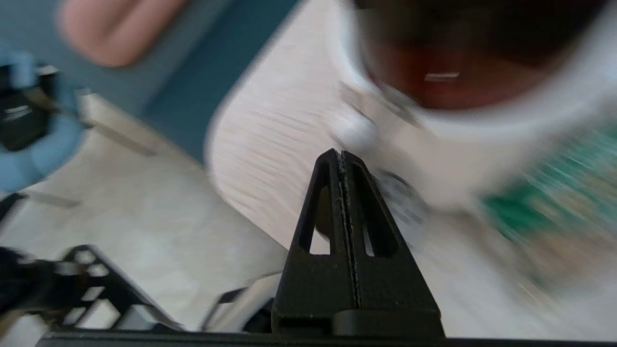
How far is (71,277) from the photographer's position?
1.905ft

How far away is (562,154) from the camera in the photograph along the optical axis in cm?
30.2

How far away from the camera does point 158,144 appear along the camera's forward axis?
5.789ft

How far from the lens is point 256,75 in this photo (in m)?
0.586

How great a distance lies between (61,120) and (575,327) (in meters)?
1.766

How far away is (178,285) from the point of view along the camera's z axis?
4.662 ft

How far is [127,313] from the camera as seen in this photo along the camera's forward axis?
55.8 cm

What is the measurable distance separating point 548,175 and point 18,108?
1935 mm

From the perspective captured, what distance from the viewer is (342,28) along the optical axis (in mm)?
251

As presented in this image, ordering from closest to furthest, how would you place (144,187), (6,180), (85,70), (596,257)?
(596,257)
(85,70)
(6,180)
(144,187)

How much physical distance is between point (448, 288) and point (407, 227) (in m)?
0.094

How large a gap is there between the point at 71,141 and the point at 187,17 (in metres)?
0.787

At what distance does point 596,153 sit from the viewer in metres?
0.295

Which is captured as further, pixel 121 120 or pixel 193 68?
pixel 121 120

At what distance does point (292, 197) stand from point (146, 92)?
897 mm

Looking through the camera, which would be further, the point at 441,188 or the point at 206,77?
the point at 206,77

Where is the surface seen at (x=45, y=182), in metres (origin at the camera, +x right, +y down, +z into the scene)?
(-1.758, 0.038, 2.010)

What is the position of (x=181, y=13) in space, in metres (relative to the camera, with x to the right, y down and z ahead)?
(-0.446, -0.567, 1.056)

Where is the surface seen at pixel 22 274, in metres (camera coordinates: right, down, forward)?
(-0.492, 0.167, 0.520)

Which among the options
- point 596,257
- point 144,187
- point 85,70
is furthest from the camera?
point 144,187

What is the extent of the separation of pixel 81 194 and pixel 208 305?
1.175 meters

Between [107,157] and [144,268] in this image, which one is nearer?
[144,268]

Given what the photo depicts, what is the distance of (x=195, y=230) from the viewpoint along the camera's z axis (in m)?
1.492
